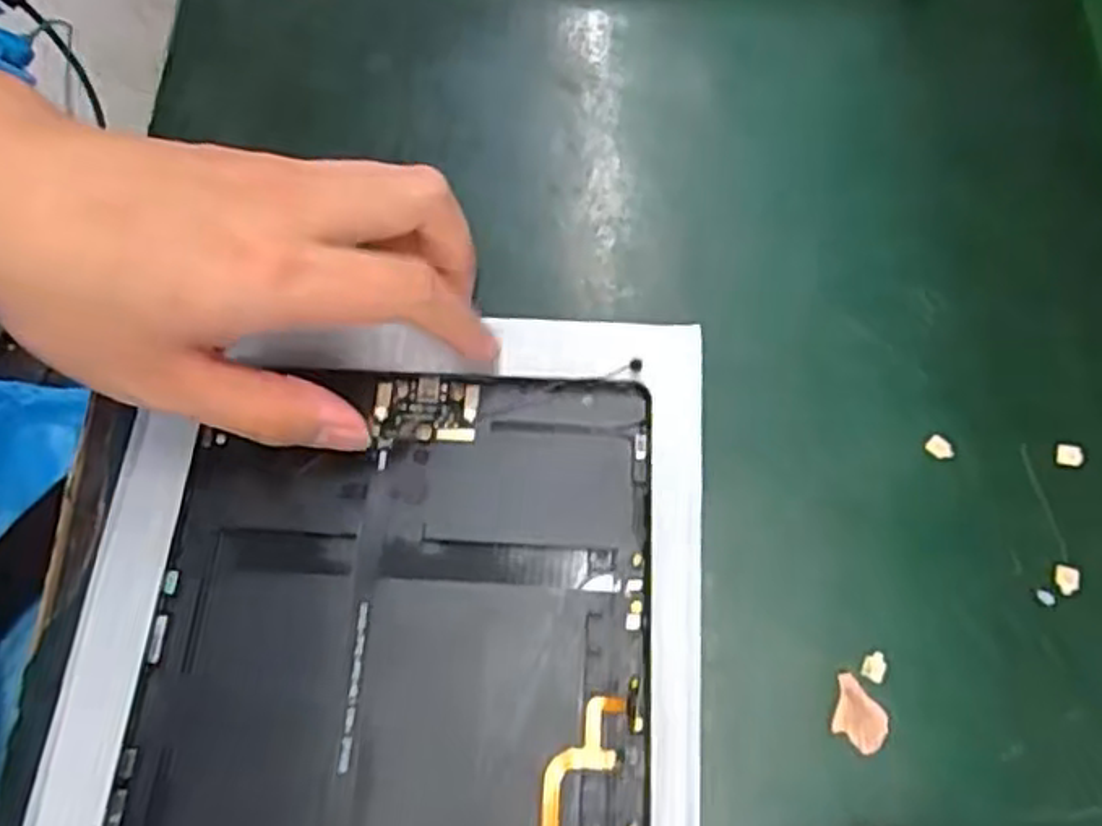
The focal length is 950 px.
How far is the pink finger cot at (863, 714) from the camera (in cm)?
28.4
